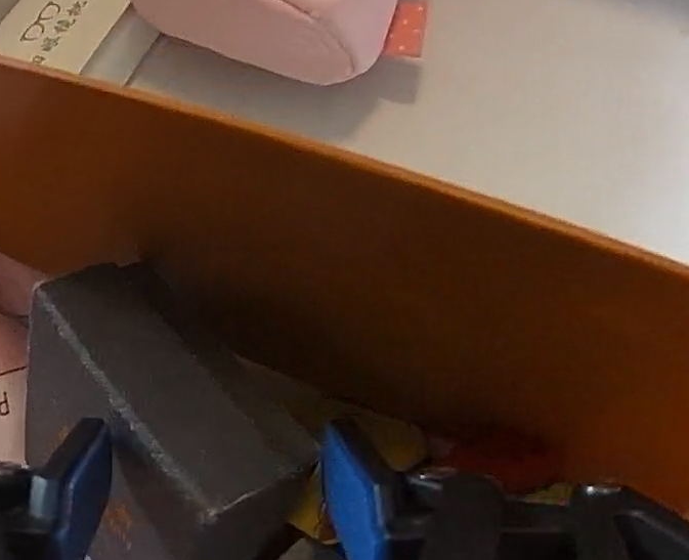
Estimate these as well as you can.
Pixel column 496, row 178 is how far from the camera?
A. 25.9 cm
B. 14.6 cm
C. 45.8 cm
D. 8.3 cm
A.

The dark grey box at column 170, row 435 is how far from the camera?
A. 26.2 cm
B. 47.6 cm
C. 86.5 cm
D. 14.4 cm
D.

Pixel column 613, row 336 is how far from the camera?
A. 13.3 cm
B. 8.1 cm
A.

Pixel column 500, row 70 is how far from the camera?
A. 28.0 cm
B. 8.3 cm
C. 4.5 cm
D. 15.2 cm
A.

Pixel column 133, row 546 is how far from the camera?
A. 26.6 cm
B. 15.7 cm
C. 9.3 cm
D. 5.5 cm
B.

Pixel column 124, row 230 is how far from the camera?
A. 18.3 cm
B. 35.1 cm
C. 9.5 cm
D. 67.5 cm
A.

